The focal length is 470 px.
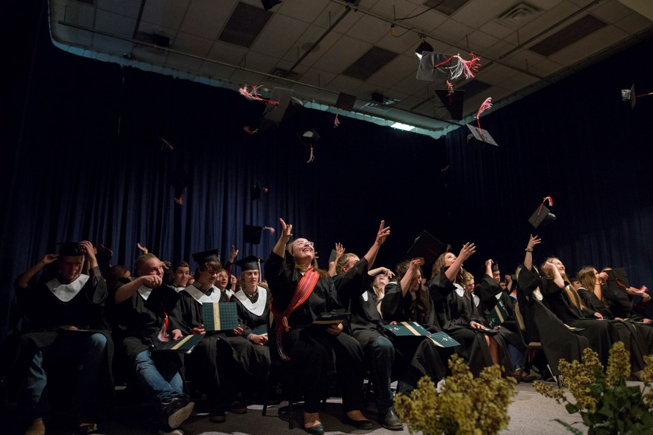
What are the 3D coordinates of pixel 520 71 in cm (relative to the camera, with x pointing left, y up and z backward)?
(-345, 260, -826)

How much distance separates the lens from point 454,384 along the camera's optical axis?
51.1 inches

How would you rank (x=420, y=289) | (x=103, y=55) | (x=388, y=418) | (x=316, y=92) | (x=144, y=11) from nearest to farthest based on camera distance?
(x=388, y=418) → (x=420, y=289) → (x=144, y=11) → (x=103, y=55) → (x=316, y=92)

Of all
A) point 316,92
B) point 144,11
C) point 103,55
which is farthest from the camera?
point 316,92

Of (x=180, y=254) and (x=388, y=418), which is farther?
(x=180, y=254)

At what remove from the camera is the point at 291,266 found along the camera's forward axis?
3355mm

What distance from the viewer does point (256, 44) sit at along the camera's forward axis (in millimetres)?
7488

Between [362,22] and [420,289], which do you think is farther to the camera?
[362,22]

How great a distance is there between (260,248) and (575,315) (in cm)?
476

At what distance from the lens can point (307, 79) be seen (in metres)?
8.69

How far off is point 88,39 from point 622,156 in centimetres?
876

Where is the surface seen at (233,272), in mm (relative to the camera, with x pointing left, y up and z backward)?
(1481, -884, -7418)

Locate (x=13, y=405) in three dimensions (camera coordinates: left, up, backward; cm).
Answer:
(253, -152, -375)

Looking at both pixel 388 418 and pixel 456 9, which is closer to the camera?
pixel 388 418

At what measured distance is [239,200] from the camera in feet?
25.9

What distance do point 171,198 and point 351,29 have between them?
3836 mm

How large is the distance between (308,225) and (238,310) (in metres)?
4.40

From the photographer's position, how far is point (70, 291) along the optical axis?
3.34 metres

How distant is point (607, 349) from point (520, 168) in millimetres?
4735

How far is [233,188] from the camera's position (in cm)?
790

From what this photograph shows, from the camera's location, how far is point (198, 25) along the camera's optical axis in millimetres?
6902

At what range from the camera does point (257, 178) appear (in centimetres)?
822

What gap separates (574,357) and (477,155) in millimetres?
6036
